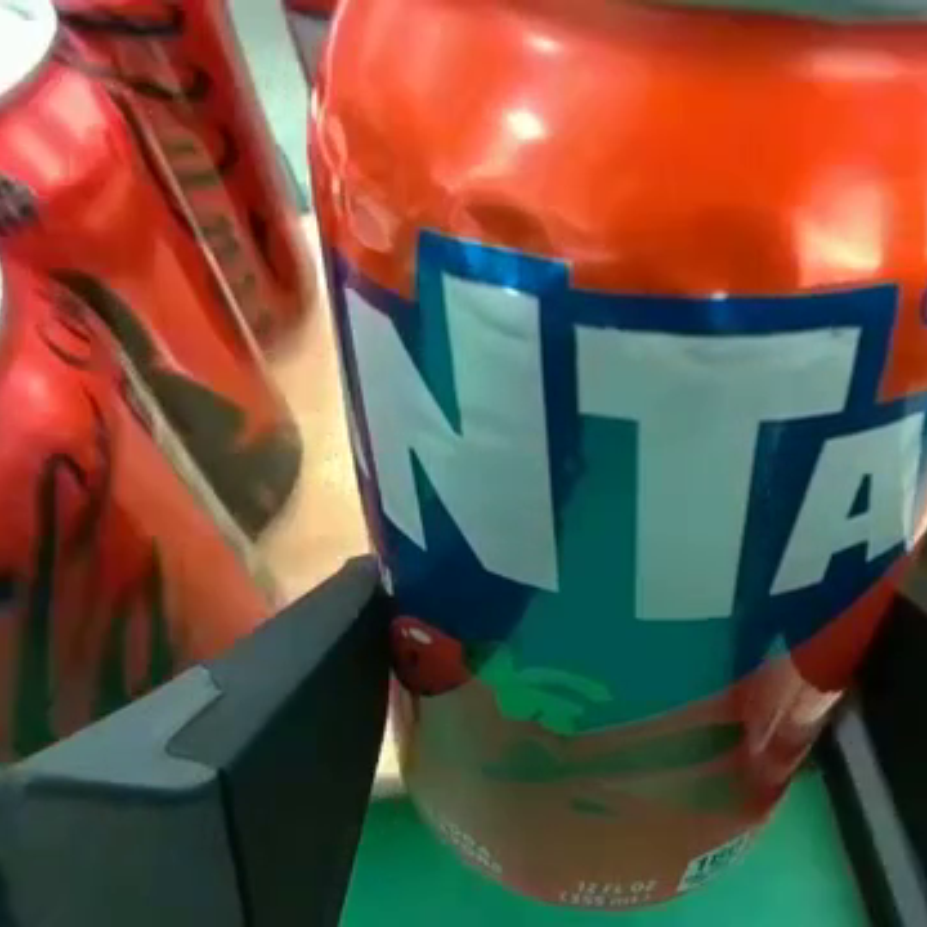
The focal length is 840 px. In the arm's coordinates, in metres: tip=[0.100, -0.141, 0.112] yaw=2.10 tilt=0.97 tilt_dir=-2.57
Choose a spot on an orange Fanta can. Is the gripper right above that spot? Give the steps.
Orange Fanta can: at (693, 415)
Where the gripper would land: (641, 601)
Gap right in the picture ≈ 0.002 m
Gap up in the picture ≈ -0.013 m (measured in the arm's xy plane; from this camera angle, the point appears above the landing spot)
Picture right, in the arm's axes = (cos(yaw), sin(yaw)) = (cos(2.10), sin(2.10)) = (-0.505, 0.863)
Picture up, in the arm's axes = (-sin(yaw), cos(yaw)) = (-0.863, -0.505)
Move = gap right × picture right + gap up × picture up = 0.002 × (-0.505, 0.863) + (-0.013) × (-0.863, -0.505) = (0.010, 0.008) m
Goal = tip + move = (0.100, -0.141) + (0.010, 0.008) = (0.110, -0.133) m
Distance to move = √(0.010² + 0.008²) = 0.013 m
Lined up (within 0.02 m)? 0.013 < 0.02, so yes
